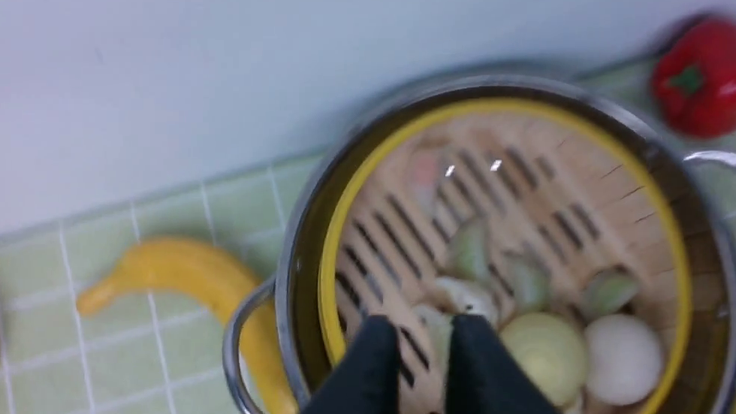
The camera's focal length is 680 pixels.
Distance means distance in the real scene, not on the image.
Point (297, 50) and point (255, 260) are 7 inches apart.
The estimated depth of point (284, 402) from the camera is 16 inches.
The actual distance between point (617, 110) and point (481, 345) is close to 13 inches.
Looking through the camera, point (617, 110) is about 16 inches away.
